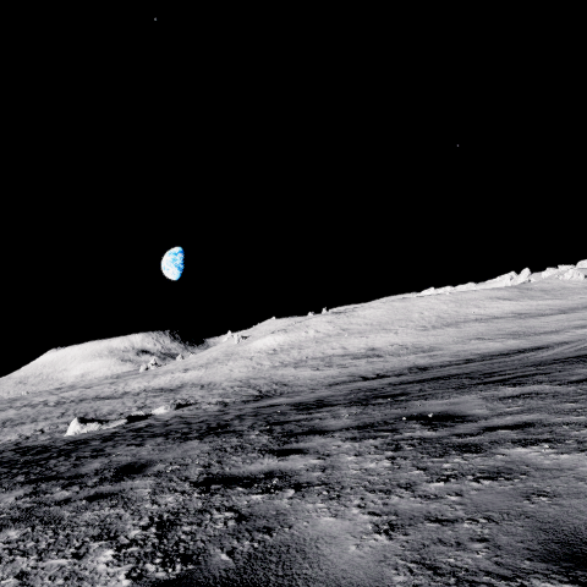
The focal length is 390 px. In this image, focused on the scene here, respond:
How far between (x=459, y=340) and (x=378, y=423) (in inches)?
1784

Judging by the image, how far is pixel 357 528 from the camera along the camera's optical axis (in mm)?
2047

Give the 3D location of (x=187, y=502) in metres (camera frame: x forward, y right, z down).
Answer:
(3.16, -0.87, 1.72)

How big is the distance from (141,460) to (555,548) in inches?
229

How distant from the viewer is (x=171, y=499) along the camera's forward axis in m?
3.33

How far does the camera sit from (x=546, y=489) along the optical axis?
2109mm

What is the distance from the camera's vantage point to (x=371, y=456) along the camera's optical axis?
355 cm

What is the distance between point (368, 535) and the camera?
1.95m

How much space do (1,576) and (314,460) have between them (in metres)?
2.48

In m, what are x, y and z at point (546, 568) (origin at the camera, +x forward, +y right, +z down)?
(1.42, 0.92, 1.01)

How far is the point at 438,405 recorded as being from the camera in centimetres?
595

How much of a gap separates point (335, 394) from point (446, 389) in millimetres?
7465

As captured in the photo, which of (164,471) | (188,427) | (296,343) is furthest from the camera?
(296,343)

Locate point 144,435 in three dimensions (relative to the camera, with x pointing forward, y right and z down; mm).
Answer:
(11097, -4267, 4136)

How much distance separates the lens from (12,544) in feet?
9.43

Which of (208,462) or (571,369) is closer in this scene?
(208,462)

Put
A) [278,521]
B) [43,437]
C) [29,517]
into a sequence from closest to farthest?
[278,521] → [29,517] → [43,437]

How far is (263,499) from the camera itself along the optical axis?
286 centimetres

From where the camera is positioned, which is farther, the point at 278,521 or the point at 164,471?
the point at 164,471

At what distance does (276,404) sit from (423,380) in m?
6.46

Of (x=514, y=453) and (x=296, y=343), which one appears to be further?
(x=296, y=343)

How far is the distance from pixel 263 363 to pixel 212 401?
1123 inches

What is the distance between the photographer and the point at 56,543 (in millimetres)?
2714
